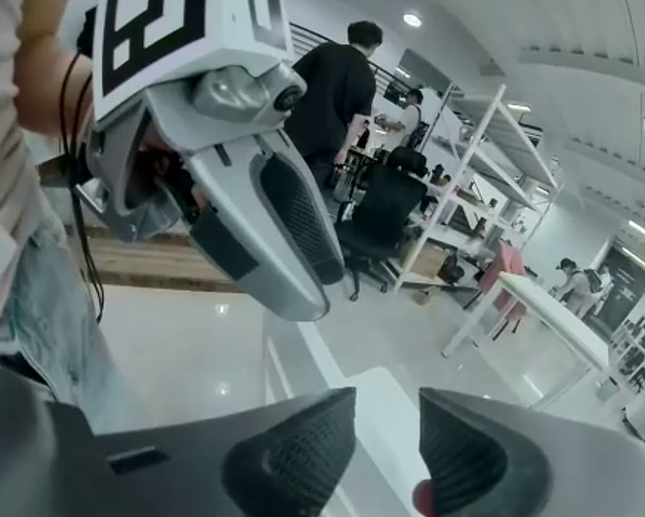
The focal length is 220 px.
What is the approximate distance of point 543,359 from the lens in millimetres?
1644

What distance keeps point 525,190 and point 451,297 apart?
6.888 ft

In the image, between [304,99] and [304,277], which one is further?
[304,99]

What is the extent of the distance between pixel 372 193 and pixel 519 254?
2.007 meters

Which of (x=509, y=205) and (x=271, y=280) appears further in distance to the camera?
(x=509, y=205)

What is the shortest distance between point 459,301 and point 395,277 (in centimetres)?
101.4

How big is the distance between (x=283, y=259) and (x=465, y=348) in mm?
2049

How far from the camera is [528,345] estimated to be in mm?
1825

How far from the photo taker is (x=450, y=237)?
2027 mm

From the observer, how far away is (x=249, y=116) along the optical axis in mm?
113

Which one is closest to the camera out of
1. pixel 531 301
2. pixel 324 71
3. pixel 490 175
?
pixel 531 301

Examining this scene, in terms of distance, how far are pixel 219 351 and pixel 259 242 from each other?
1.225 metres

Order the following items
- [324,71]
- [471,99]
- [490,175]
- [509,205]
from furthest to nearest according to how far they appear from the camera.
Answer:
[509,205] → [490,175] → [471,99] → [324,71]

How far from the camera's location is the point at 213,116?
97 millimetres

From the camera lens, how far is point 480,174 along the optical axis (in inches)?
87.19

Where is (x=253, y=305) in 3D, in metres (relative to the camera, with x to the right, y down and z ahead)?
(-0.445, 0.295, 1.433)

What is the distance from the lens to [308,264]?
122 millimetres

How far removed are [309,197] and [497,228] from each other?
3728mm

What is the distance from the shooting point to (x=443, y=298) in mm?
2256

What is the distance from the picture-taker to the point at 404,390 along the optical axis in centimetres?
110.6

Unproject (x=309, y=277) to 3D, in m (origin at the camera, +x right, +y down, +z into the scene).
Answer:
(-0.007, 0.010, 0.118)

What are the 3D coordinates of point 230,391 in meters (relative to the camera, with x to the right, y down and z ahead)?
(-0.454, 0.594, 0.938)
